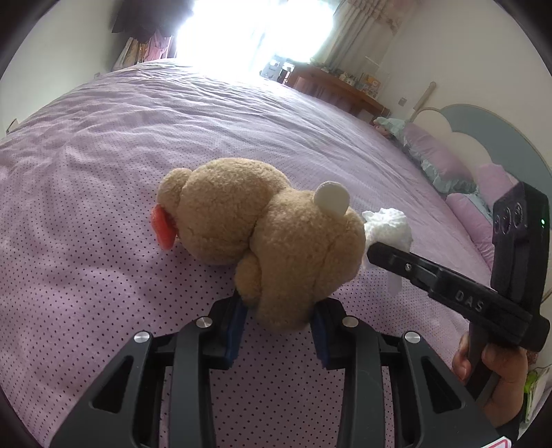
Operator: hey which is further back, the wooden desk or pixel 286,117
It may not be in the frame, in which case answer "none".
Robot: The wooden desk is further away.
Operator: Would you say pixel 179,347 lies more than 28 millimeters from where the camera is?
Robot: yep
Operator: am i right that pixel 410,285 is further from camera than pixel 135,99
Robot: nope
Operator: Is it the brown teddy bear @ 269,241 or pixel 180,246 that's closer to the camera? It may not be in the frame, in which case answer "none".
Robot: The brown teddy bear @ 269,241 is closer to the camera.
